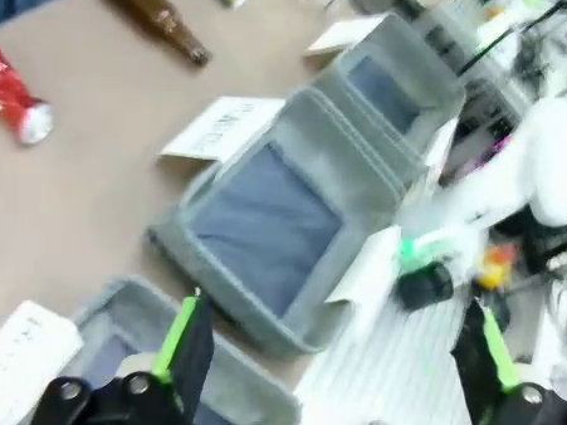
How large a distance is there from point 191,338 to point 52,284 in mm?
320

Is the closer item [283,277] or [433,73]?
[283,277]

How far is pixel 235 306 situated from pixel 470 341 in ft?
1.107

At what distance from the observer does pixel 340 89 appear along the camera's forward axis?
62.1cm

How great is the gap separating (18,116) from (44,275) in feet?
0.560

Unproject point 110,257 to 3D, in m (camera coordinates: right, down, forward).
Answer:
(-0.171, 0.043, 0.423)

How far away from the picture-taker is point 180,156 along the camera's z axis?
52.9 centimetres

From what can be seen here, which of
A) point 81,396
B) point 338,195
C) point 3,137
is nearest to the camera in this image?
point 81,396

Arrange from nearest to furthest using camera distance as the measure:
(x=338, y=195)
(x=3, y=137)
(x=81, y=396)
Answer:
(x=81, y=396) < (x=3, y=137) < (x=338, y=195)

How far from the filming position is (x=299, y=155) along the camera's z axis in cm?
61.4

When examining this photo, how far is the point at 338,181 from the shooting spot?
629 mm

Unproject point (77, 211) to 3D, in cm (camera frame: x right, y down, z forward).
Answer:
(-20.5, -0.1, 42.1)

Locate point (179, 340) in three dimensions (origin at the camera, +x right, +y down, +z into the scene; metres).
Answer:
(-0.027, 0.033, 0.111)

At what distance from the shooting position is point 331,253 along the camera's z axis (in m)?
0.604

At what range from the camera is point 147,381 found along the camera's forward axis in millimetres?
94

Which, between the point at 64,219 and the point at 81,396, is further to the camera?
the point at 64,219

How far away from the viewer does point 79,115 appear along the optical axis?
1.545 feet

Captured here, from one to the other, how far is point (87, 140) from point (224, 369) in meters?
0.281

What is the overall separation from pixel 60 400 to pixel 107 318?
1.132 ft

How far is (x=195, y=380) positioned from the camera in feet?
0.383

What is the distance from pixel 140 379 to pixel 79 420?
17 millimetres

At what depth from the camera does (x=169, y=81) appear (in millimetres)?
575

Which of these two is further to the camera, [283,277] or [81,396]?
[283,277]
